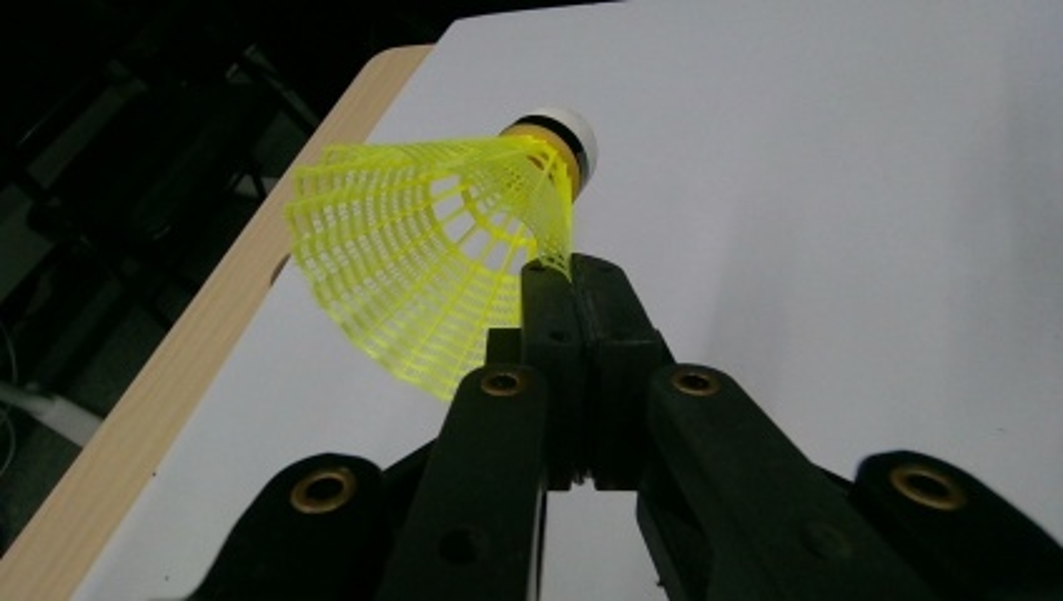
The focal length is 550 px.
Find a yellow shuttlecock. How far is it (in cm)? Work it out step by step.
Position in the image: (374, 231)
Endpoints: (338, 321), (533, 113)
Size in the image = sqrt((533 - 338)^2 + (321 - 113)^2) = 285 px
True size ≈ 6.9 cm
Depth = focal length * true size / size in the image = 550 * 6.9 / 285 = 13.3 cm
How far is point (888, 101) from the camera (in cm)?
27.3
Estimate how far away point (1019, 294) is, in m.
0.21
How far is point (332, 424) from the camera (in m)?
0.27
